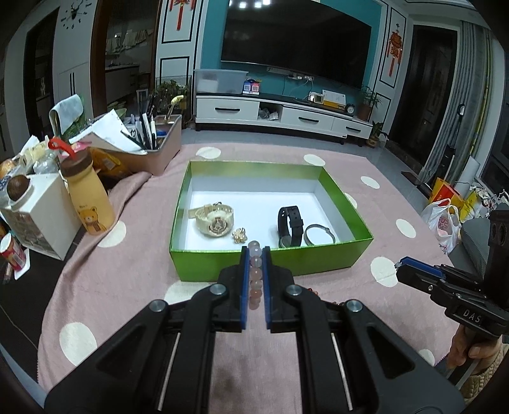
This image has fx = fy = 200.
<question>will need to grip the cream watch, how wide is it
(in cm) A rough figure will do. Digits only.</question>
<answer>6</answer>
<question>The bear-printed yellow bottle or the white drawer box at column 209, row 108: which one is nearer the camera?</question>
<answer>bear-printed yellow bottle</answer>
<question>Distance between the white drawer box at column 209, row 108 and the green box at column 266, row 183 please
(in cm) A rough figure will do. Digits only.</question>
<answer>157</answer>
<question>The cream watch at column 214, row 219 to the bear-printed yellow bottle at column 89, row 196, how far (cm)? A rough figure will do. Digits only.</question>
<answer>21</answer>
